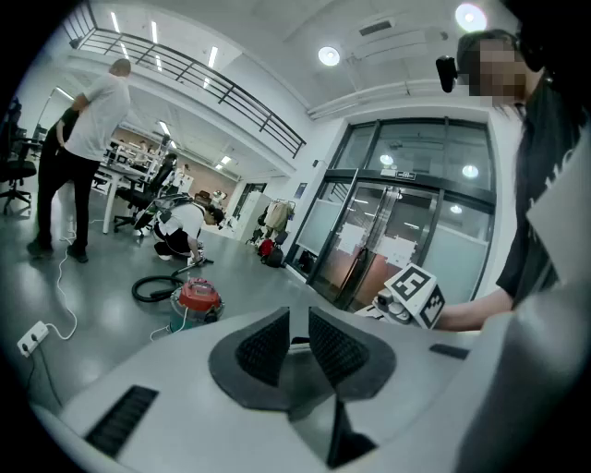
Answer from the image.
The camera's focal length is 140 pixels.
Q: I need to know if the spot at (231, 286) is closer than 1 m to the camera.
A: no
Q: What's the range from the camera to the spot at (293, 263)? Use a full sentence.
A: The spot at (293, 263) has a depth from the camera of 349.0 cm.
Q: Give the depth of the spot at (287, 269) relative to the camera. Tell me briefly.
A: The depth of the spot at (287, 269) is 340.5 cm.
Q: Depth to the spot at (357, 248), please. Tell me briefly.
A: The spot at (357, 248) is at a depth of 241.4 cm.
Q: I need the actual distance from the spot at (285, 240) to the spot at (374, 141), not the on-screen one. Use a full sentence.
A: The segment joining the spot at (285, 240) and the spot at (374, 141) has a length of 335.7 cm.
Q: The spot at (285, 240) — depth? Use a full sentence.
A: The camera is separated from the spot at (285, 240) by 349.8 cm.
